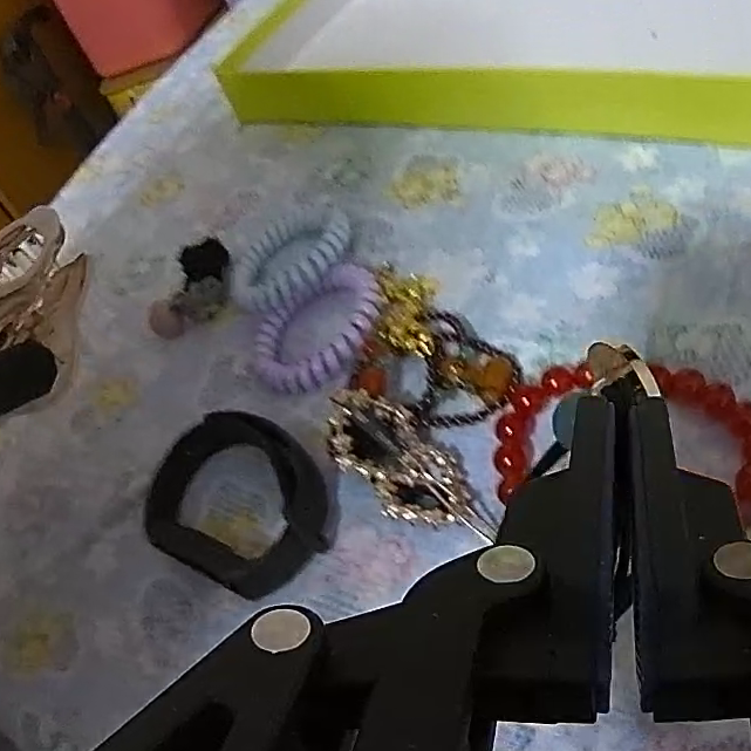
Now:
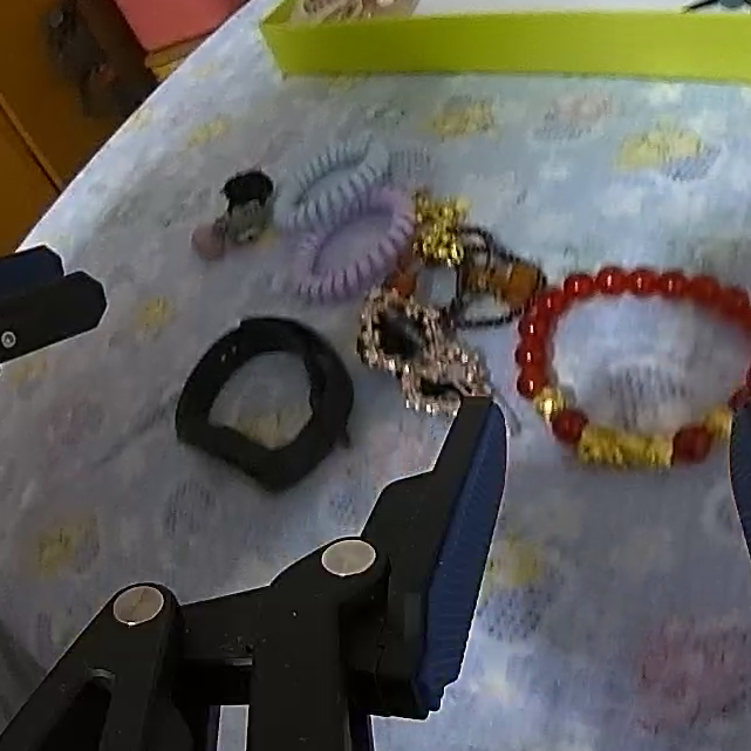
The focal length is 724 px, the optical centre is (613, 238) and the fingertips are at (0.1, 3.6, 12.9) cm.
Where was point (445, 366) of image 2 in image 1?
[420, 470]
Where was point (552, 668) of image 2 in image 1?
out of view
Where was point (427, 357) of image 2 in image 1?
[400, 462]
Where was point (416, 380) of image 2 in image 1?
[392, 486]
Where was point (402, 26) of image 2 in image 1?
[361, 76]
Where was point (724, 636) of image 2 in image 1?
[721, 747]
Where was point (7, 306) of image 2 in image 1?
out of view
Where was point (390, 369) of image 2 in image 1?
[363, 475]
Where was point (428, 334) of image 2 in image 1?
[400, 436]
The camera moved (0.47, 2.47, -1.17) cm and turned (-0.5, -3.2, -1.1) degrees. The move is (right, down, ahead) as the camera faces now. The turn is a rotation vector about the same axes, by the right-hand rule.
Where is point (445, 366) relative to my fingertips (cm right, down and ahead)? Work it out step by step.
Match in image 1: (420, 470)
Lens distortion: too large to triangulate
Depth: about 20.1 cm
Right of the camera = (x - centre x) * depth / focal length = (445 - 613) * 20.1 / 724 = -4.7 cm
Down from the camera = (y - centre y) * depth / focal length = (366 - 238) * 20.1 / 724 = 3.6 cm
Offset = (right, down, depth) - fingertips = (-4.7, 3.6, 20.1) - (0.1, 3.6, 12.9) = (-4.8, 0.0, 7.2) cm
If I closed now, would that point be between the fingertips? no
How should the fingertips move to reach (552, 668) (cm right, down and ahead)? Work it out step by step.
Match in image 1: out of view, so can't triangulate
Depth: about 14.5 cm
Right of the camera: about -1.4 cm
Down from the camera: about 9.9 cm
Offset = (right, down, depth) - fingertips = (-1.4, 9.9, 14.5) - (0.1, 3.6, 12.9) = (-1.5, 6.3, 1.6) cm
If I closed now, would that point be between the fingertips? no
